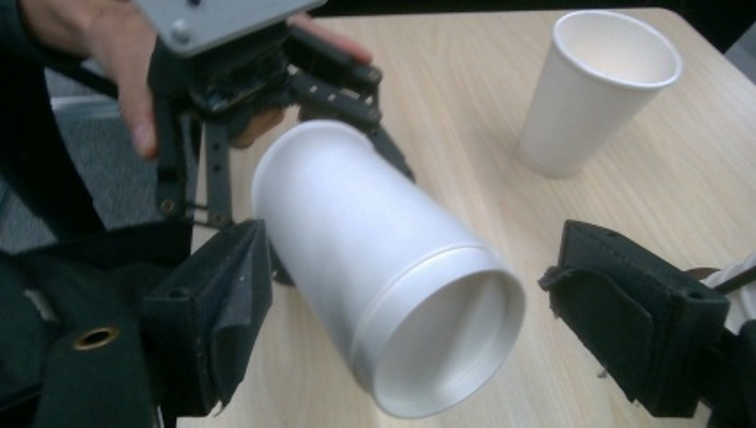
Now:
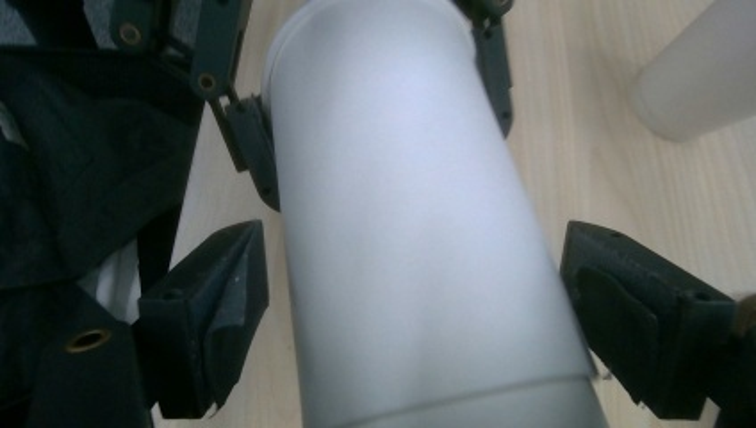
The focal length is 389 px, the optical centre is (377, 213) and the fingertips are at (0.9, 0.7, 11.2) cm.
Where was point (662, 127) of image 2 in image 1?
[548, 169]
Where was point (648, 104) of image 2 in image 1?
[530, 155]
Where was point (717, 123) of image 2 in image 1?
[590, 152]
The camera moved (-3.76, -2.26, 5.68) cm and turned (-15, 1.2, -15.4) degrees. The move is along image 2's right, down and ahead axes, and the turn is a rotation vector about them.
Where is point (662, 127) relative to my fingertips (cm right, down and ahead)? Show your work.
Match in image 1: (548, 169)
Lens distortion: small
With the camera's turn undone = (548, 169) rotated by (15, -1.2, 15.4) degrees = (566, 112)
Shift in x = 566 - 662 = -96 px
Pixels from centre = 566 - 377 = 189 px
Depth = (focal length * move right - pixels from centre * move ahead) / shift = (389 * (-3.76) - 189 * 5.68) / (-96) = (-1462.64 - 1073.52) / (-96) = -2536.16 / (-96) = 26.4 cm
Right of the camera: about 19.6 cm
Down from the camera: about -5.9 cm
Offset = (right, down, depth) - fingertips = (19.6, -5.9, 26.4) - (0.9, 0.7, 11.2) = (18.7, -6.6, 15.2) cm
Between the fingers? no
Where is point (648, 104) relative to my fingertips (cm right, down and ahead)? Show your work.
Match in image 1: (530, 155)
Lens distortion: small
With the camera's turn undone = (530, 155) rotated by (15, -1.2, 15.4) degrees = (554, 92)
Shift in x = 554 - 648 = -94 px
Pixels from centre = 554 - 377 = 177 px
Depth = (focal length * move right - pixels from centre * move ahead) / shift = (389 * (-3.76) - 177 * 5.68) / (-94) = (-1462.64 - 1005.36) / (-94) = -2468 / (-94) = 26.3 cm
Right of the camera: about 18.5 cm
Down from the camera: about -7.5 cm
Offset = (right, down, depth) - fingertips = (18.5, -7.5, 26.3) - (0.9, 0.7, 11.2) = (17.6, -8.2, 15.1) cm
Between the fingers? no
